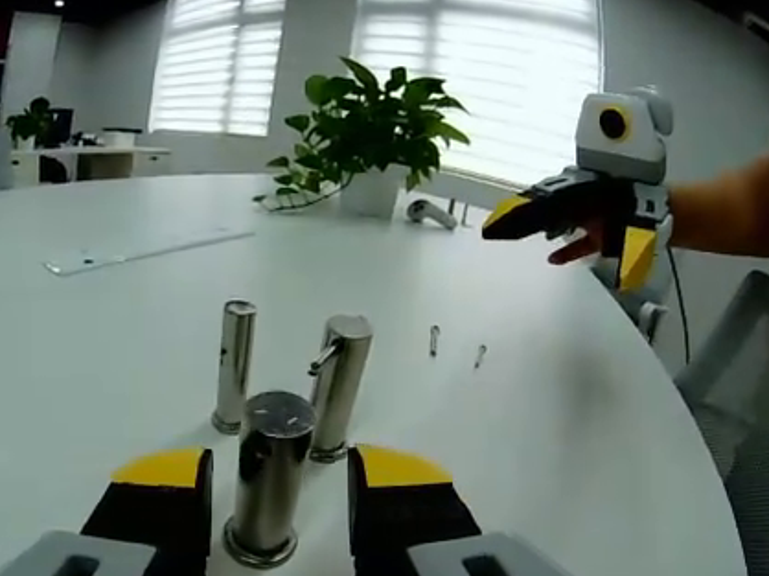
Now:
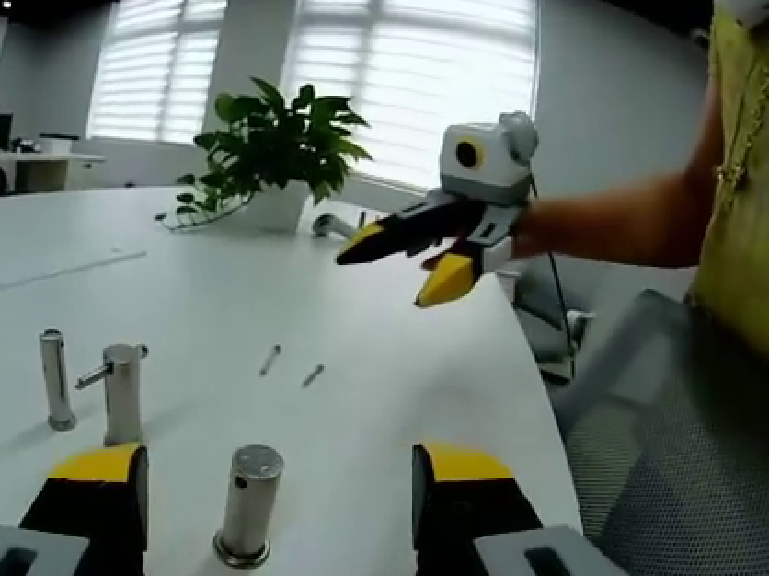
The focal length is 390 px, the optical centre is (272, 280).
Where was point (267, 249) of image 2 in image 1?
[365, 233]
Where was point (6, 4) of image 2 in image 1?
[58, 3]
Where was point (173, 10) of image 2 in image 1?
[232, 2]
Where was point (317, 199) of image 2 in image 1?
[410, 185]
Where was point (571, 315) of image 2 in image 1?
[646, 308]
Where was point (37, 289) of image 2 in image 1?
[145, 268]
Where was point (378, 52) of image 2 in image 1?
[443, 40]
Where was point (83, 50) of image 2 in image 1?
[142, 45]
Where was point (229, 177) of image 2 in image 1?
[323, 159]
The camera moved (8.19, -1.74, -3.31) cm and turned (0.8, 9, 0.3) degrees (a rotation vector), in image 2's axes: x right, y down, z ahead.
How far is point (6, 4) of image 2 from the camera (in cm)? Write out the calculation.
Same point in image 1: (58, 3)
Lens distortion: too large to triangulate
Estimated depth ≈ 314.7 cm
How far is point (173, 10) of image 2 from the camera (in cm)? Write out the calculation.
Same point in image 1: (232, 2)
Lens distortion: too large to triangulate
Estimated depth ≈ 298.4 cm
